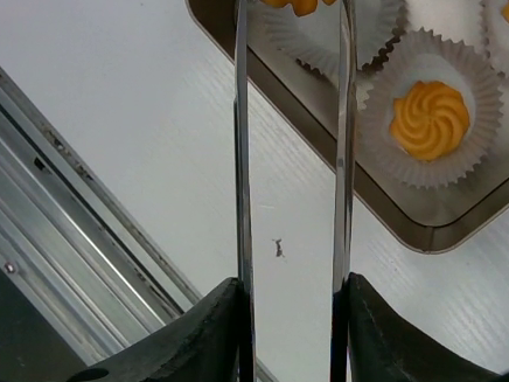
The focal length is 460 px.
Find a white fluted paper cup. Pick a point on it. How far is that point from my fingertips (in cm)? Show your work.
Where the fingertips would meet: at (295, 285), depth ≈ 14.9 cm
White fluted paper cup: at (422, 57), depth ≈ 23.9 cm
Forward = object depth - fingertip depth = 23.9 - 14.9 = 9.0 cm
Right of the fingertips ≈ 6.3 cm
Down from the fingertips ≈ -10.6 cm
Distance = sqrt(forward^2 + right^2 + down^2) = sqrt(9.0^2 + 6.3^2 + (-10.6)^2) = 15.3 cm
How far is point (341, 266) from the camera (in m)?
0.275
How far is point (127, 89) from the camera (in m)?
0.305
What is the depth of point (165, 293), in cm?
34.0
